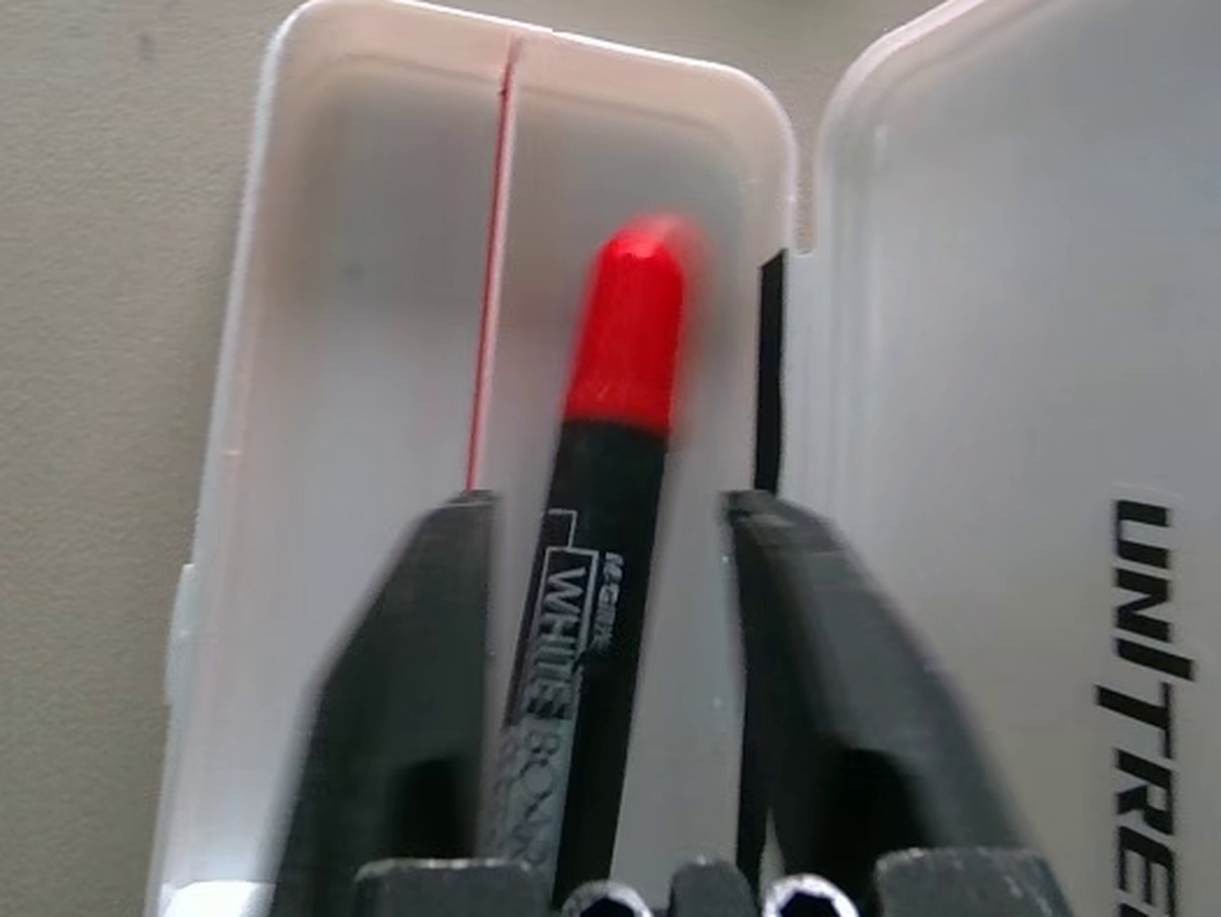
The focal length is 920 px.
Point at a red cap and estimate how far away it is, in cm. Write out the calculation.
Pixel: (623, 379)
Opposite edges: (583, 315), (677, 327)
Apparent span = √((677 - 583)² + (327 - 315)²) = 95 px
True span ≈ 1.5 cm
Depth = focal length · true span / apparent span = 920 · 1.5 / 95 = 14.5 cm
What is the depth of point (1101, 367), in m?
0.108
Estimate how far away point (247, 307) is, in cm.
14.3
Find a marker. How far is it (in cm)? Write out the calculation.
Pixel: (565, 727)
Opposite edges: (538, 549), (648, 564)
Apparent span = √((648 - 538)² + (564 - 549)²) = 111 px
True span ≈ 1.6 cm
Depth = focal length · true span / apparent span = 920 · 1.6 / 111 = 13.3 cm
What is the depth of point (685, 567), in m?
0.148
